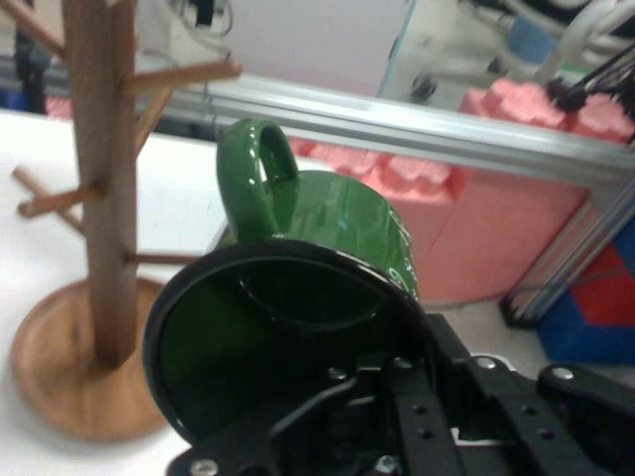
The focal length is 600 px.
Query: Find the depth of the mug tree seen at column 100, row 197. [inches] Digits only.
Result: 12.7
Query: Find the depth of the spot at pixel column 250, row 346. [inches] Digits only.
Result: 8.1
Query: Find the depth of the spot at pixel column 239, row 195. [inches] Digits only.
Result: 5.8
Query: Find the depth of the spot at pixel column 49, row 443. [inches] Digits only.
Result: 17.3
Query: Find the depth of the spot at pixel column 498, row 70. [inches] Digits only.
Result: 88.7
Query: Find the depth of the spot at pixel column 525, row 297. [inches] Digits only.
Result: 53.5
